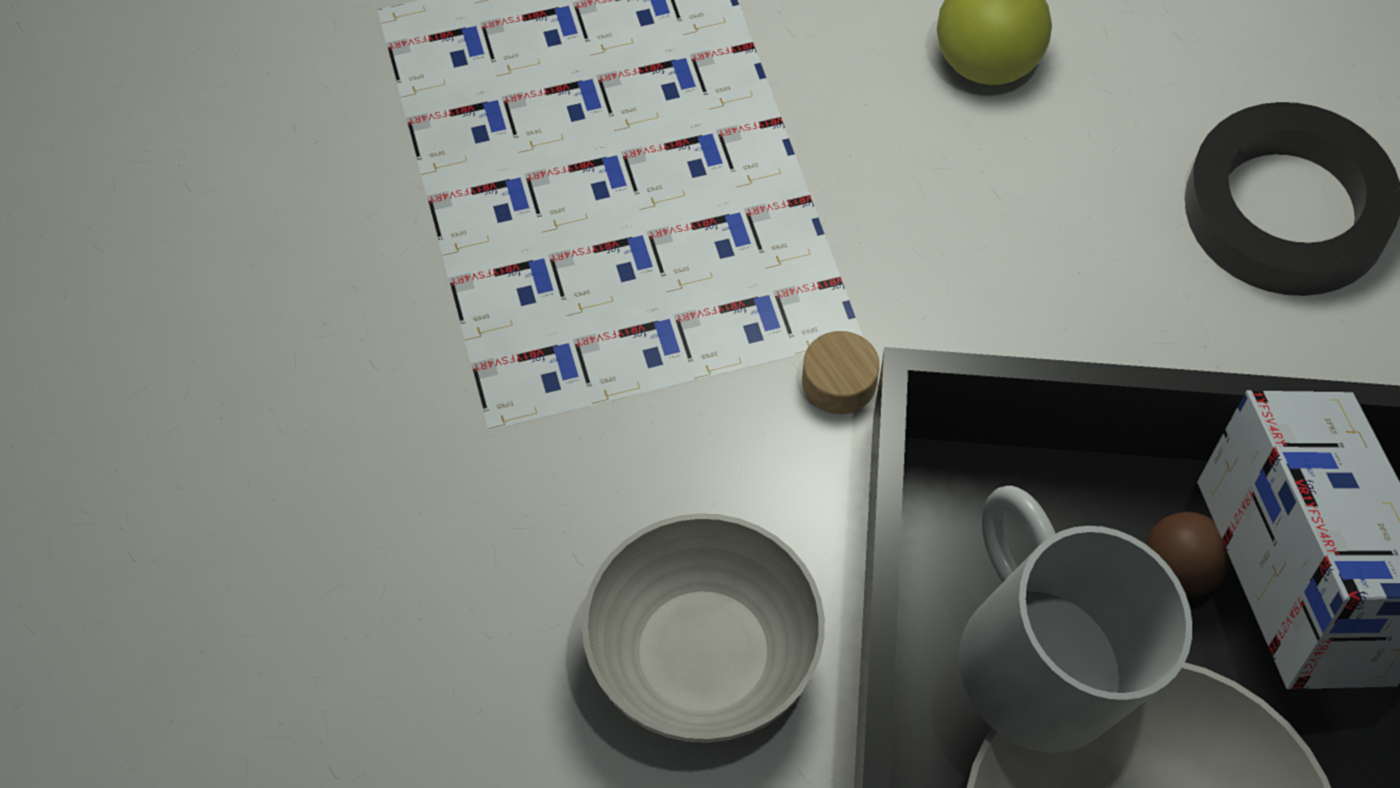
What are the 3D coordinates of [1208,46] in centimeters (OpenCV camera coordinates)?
(30.2, -20.6, 123.3)

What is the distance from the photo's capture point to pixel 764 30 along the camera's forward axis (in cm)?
123.8

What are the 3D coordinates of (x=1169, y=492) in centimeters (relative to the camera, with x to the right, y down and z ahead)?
(24.5, 5.1, 108.6)

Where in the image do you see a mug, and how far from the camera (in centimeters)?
(1079, 623), 99.3 centimeters

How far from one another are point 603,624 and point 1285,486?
0.34m

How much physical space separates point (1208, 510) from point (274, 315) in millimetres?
512

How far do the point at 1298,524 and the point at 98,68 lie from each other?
0.73 metres

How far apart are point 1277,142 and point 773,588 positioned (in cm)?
40.3

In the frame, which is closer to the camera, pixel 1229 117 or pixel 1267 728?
pixel 1267 728

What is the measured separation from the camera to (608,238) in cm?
116.6

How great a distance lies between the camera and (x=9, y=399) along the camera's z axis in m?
1.11

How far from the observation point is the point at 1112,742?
1009 mm

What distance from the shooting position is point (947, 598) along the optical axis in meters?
1.06

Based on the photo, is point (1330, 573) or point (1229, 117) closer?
point (1330, 573)

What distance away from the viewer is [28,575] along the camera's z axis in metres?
1.06

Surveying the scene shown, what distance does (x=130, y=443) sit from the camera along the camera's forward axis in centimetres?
110.2

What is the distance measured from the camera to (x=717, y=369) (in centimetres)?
112.5

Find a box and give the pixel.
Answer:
(1312, 535)

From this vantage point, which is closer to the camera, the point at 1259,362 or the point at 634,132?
the point at 1259,362
